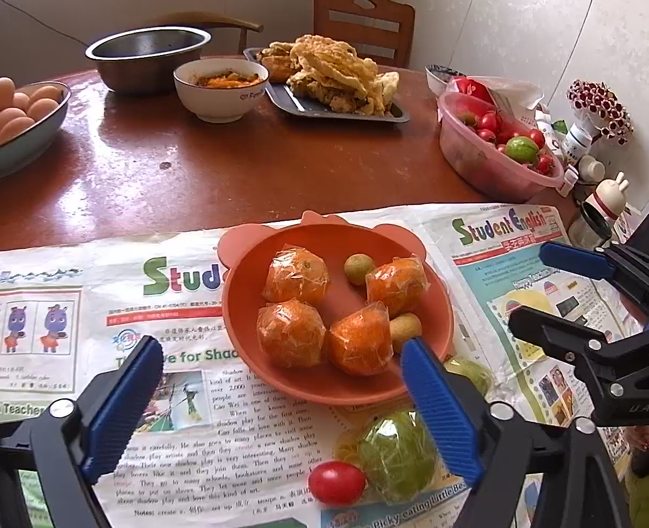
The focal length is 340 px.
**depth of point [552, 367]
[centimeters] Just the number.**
25.3

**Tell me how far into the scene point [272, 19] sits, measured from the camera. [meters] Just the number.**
0.995

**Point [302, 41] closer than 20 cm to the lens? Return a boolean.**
false

